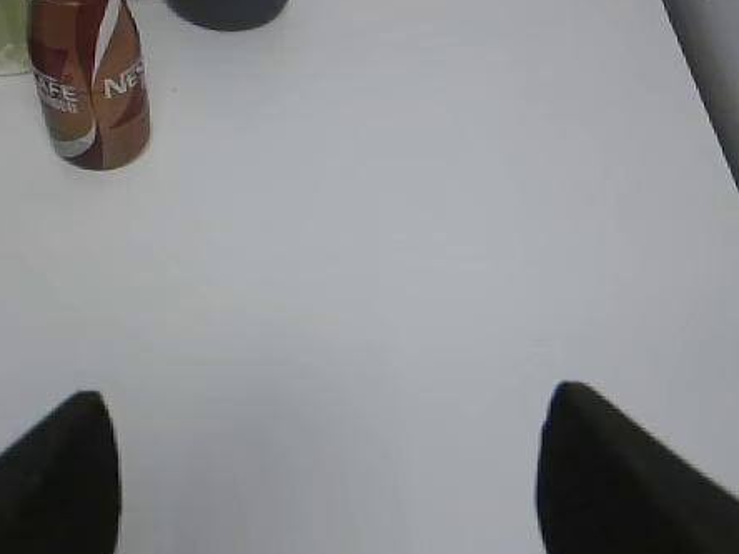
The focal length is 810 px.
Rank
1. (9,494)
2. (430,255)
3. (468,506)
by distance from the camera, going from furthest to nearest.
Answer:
(430,255)
(468,506)
(9,494)

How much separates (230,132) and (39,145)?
0.107m

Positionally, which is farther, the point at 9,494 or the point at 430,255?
the point at 430,255

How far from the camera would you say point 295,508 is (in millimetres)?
348

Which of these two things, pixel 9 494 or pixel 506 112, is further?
pixel 506 112

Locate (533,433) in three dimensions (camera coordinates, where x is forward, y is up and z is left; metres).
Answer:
(0.384, -0.073, -0.076)

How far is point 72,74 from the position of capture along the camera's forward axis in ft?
1.319

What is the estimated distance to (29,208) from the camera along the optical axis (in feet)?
1.405

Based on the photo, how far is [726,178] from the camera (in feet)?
1.658

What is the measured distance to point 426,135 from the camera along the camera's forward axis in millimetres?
499

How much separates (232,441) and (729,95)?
16.17 inches

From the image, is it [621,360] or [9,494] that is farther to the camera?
[621,360]

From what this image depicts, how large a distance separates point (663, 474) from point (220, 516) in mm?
279

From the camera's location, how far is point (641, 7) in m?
0.609

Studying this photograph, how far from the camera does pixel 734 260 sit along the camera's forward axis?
1.526ft

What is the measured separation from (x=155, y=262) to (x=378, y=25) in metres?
0.248

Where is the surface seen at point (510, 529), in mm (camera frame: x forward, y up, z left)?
(354, -109, -60)

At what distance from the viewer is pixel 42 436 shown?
101 mm

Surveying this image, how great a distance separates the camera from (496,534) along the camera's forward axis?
0.352 meters

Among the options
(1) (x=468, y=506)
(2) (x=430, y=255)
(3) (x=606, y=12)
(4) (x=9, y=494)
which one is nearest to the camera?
(4) (x=9, y=494)

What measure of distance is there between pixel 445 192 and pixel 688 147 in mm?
165

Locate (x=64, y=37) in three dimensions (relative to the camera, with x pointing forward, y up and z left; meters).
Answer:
(0.390, 0.115, 0.146)

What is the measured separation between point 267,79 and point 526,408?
0.264 metres
